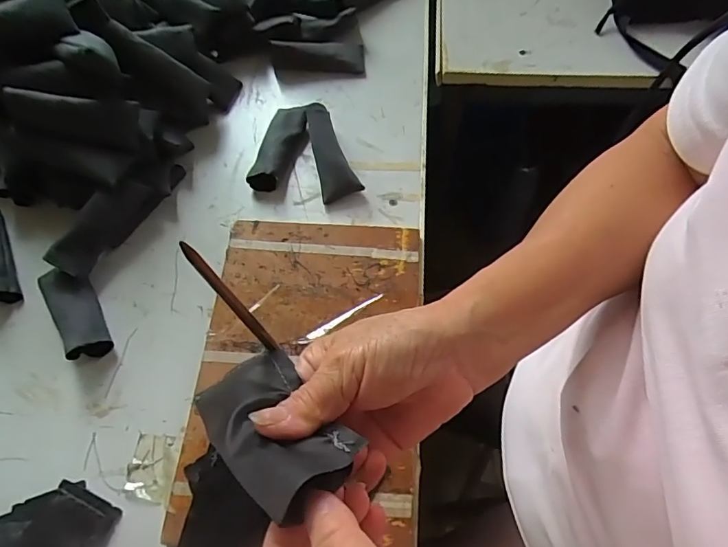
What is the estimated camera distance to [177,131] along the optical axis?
0.506 m

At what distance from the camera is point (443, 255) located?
1011mm

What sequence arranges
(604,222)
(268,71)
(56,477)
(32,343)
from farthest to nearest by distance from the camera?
(268,71), (32,343), (56,477), (604,222)

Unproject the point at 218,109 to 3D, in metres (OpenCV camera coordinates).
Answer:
(-0.162, -0.182, 0.533)

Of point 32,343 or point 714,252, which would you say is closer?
point 714,252

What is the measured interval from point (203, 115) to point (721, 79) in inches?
18.27

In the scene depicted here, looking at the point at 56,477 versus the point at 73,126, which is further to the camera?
the point at 73,126

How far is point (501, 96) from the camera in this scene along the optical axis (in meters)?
0.582

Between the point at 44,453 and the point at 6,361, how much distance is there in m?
0.094

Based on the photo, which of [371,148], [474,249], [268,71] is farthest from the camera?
[474,249]

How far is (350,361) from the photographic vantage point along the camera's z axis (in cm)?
22.7

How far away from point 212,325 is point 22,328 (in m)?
0.175

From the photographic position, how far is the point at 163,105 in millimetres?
507

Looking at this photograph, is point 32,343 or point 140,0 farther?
point 140,0

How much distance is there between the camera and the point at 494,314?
24.5 centimetres

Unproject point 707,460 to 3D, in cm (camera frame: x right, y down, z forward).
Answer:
(13.3, 7.3, 18.7)

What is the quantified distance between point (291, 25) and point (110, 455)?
474 mm

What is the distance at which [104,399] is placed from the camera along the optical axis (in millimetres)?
400

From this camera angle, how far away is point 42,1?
0.437 metres

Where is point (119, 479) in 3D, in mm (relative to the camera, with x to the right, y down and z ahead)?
(-189, 160, 372)

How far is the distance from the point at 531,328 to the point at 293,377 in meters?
0.128

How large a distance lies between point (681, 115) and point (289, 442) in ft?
0.859

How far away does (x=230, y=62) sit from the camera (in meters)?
0.564
